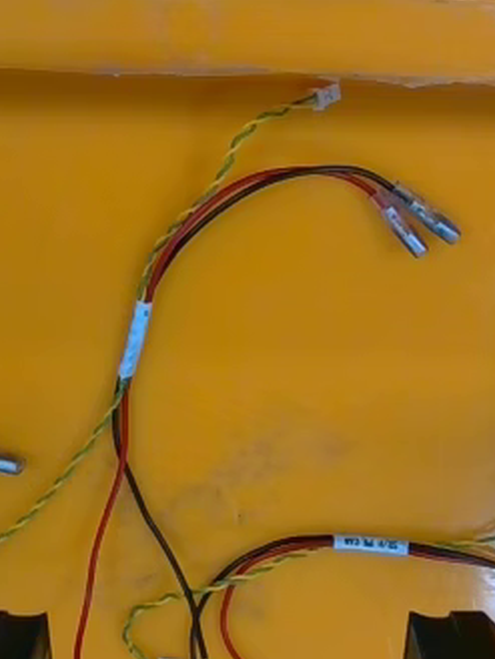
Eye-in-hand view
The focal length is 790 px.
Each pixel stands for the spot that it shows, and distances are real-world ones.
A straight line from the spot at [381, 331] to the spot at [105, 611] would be 12.8 cm long.
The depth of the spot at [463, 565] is 26.6 cm.
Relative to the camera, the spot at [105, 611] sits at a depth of 26.4 cm.
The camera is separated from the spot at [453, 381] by 24.3 cm.
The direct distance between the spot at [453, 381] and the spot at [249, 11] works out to 14.0 cm.
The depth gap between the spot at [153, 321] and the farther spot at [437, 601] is 3.9 cm.
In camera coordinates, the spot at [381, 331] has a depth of 23.6 cm.
